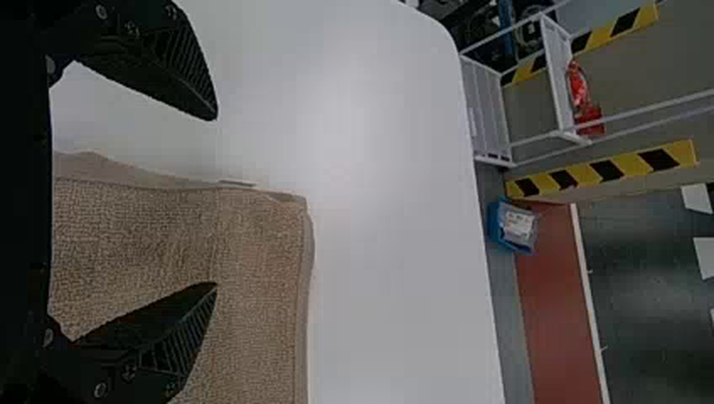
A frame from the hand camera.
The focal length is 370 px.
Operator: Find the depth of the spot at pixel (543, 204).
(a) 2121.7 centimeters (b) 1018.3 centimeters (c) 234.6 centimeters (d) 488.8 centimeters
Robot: c
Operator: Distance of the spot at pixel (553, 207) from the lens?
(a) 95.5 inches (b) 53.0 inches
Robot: a
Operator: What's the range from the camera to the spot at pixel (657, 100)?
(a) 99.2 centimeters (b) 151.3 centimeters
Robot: b
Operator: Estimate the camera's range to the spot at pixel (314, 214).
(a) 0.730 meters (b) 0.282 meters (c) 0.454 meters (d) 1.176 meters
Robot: b
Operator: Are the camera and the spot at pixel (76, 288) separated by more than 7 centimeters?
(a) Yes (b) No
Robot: a
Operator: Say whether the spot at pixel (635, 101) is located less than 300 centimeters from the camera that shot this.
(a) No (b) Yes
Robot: b
